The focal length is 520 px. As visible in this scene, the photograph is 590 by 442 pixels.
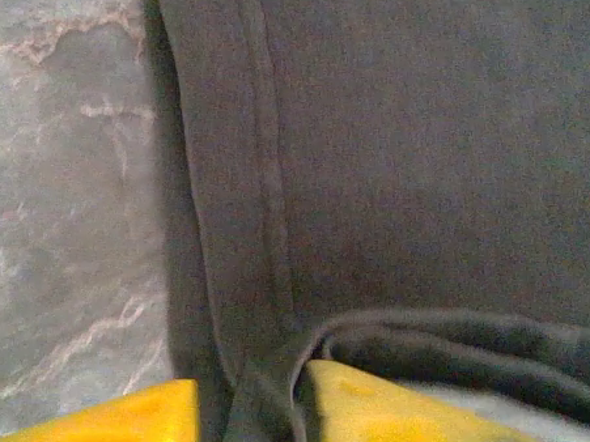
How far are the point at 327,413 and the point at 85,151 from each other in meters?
0.08

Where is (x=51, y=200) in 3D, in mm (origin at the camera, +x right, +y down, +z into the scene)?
(-57, -5, 116)

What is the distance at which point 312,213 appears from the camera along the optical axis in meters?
0.13

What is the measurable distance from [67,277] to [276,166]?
59 millimetres

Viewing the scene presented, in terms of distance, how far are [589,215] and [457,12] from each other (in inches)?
3.09

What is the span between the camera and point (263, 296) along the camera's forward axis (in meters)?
0.14

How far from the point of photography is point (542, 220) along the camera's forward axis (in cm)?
16.2

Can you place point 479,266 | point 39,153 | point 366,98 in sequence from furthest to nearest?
1. point 479,266
2. point 366,98
3. point 39,153

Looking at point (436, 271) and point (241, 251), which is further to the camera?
point (436, 271)

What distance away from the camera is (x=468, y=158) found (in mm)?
147

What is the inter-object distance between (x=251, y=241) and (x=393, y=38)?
0.06m

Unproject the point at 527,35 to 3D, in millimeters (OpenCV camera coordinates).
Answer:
(64, -51, 145)

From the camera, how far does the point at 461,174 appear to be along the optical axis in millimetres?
147

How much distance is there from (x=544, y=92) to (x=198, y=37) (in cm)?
10.1

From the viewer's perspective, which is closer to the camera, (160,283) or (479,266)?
(160,283)

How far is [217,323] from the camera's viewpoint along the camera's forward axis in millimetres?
133

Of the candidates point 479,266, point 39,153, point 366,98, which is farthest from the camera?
point 479,266

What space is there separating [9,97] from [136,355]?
2.84 inches

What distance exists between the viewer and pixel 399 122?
0.14 metres

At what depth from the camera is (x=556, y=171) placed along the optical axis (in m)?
0.16

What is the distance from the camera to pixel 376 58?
0.13 m

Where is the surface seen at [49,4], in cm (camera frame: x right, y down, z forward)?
(-5.3, -4.7, 10.4)
